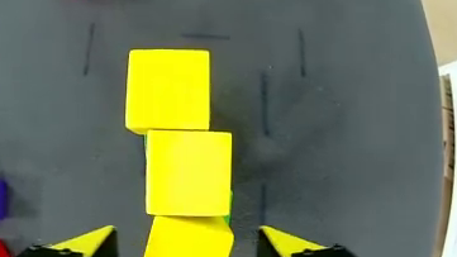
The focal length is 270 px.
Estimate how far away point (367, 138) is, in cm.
18.1
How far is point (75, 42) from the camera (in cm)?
18.3
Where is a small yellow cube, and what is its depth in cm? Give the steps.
Pixel: (186, 162)
Opposite edges: (146, 173), (231, 173)
Size in the image = 231 - 146 = 85 px
Physical size ≈ 2.9 cm
Depth = focal length × physical size / size in the image = 270 × 2.9 / 85 = 9.2 cm
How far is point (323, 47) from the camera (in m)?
0.186
